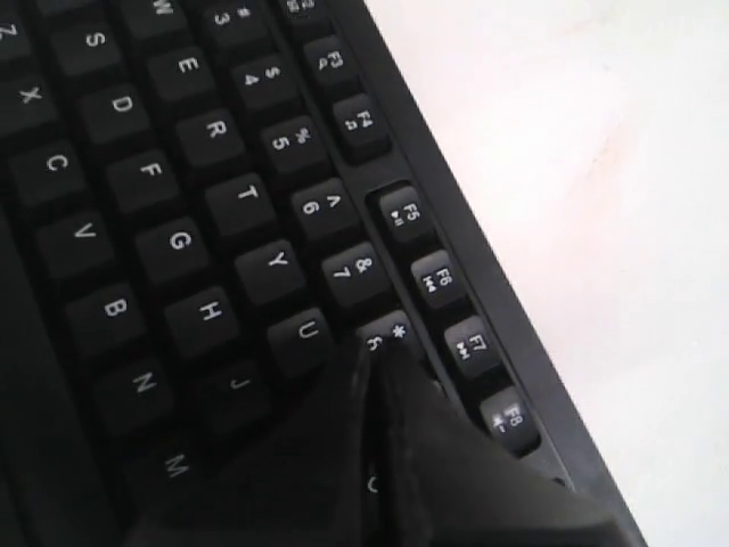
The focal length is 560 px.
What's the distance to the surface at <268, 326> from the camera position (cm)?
About 13.4 cm.

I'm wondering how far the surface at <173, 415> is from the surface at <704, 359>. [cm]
I'd say 16.2 cm.

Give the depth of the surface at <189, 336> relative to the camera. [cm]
Roughly 13.0 cm.

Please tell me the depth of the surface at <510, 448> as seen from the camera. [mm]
I'd say 135 mm.

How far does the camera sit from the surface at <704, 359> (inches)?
I'd estimate 7.2 in.

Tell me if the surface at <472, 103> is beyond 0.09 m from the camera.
Yep.

